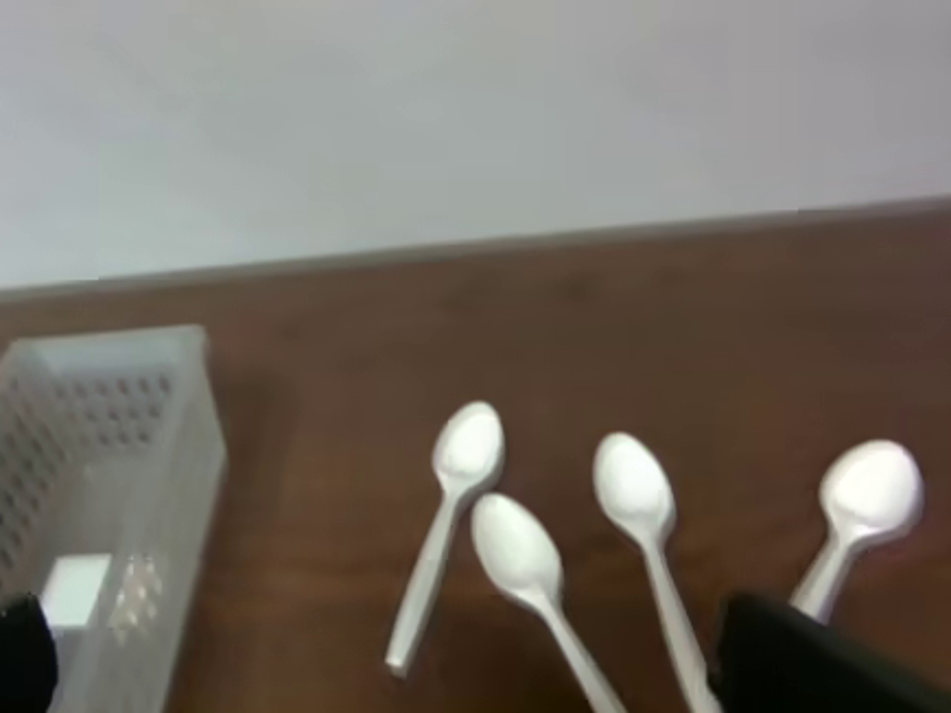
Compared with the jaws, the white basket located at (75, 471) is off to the left.
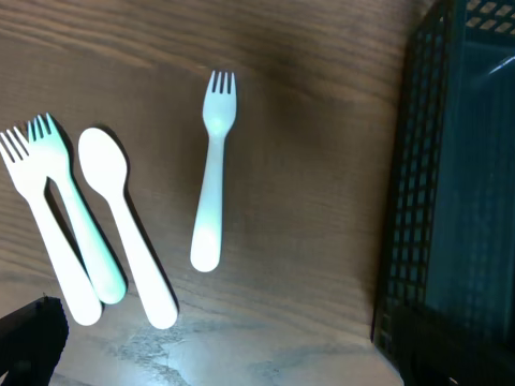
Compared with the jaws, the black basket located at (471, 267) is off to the right.
